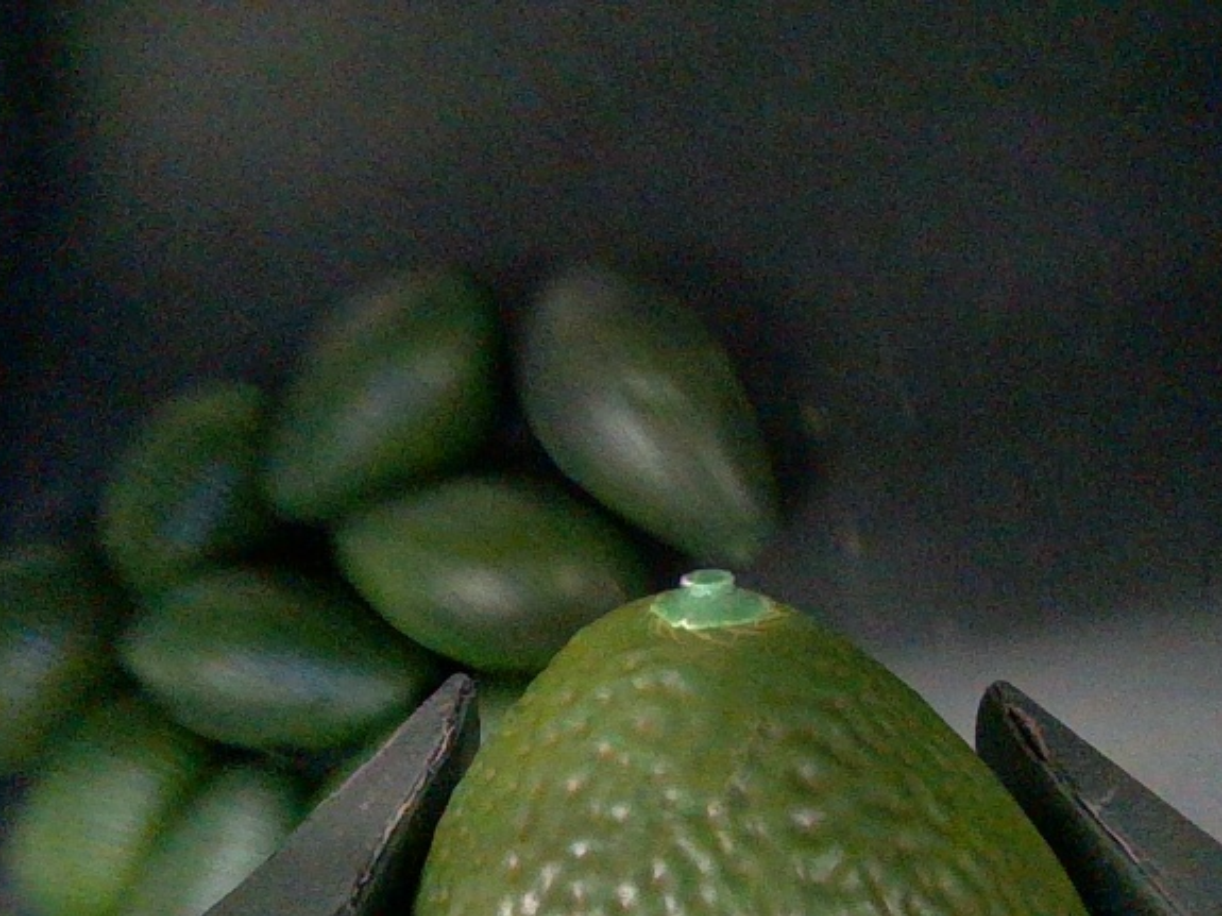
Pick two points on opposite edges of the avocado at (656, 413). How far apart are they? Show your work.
Actual size ~ 5.5 cm
Edges: (593, 494), (715, 338)
Size in the image = sqrt((715 - 593)**2 + (494 - 338)**2) = 198 px
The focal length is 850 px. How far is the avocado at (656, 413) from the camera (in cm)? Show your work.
Depth = focal length * actual size / size in the image = 850 * 5.5 / 198 = 23.6 cm
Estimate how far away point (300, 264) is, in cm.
32.0
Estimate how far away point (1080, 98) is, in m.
0.246
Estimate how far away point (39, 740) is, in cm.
25.9
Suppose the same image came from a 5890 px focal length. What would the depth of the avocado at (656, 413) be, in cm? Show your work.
Depth = focal length * actual size / size in the image = 5890 * 5.5 / 198 = 163.6 cm
